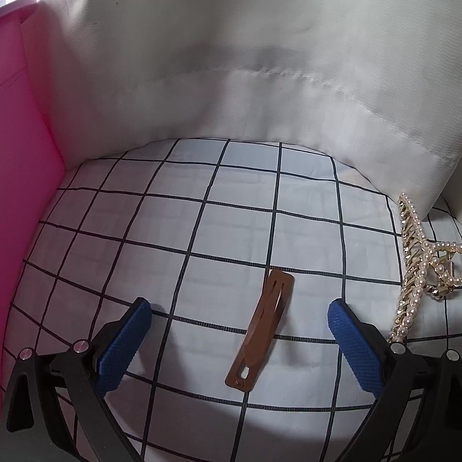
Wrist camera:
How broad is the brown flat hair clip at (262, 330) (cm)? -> About 1.4 cm, judging by the image.
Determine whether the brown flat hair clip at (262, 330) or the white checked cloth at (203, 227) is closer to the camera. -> The brown flat hair clip is closer to the camera.
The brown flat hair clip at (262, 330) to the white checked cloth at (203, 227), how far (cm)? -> That's roughly 7.0 cm.
